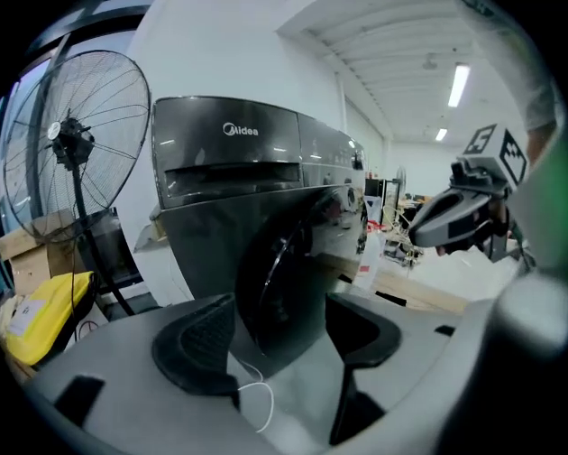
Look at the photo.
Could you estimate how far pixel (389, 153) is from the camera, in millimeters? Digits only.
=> 3942
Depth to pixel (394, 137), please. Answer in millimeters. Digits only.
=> 3703
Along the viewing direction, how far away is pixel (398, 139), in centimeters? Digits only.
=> 362.4
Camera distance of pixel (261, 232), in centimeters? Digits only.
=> 20.3
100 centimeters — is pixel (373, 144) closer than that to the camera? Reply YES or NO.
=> NO
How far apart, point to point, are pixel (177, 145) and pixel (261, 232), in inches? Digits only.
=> 6.2
